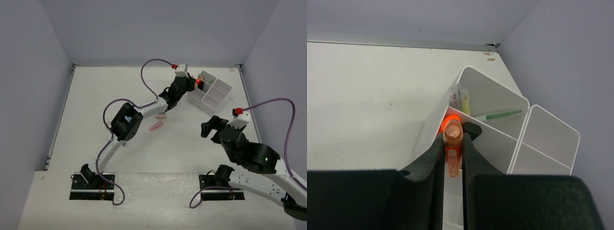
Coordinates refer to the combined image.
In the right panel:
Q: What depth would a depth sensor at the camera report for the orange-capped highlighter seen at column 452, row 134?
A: 5.0 inches
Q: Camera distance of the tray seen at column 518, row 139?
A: 8.6 inches
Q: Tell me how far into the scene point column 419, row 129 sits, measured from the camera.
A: 11.4 inches
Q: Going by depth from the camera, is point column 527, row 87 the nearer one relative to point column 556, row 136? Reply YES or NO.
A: NO
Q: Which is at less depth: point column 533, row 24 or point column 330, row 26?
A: point column 330, row 26
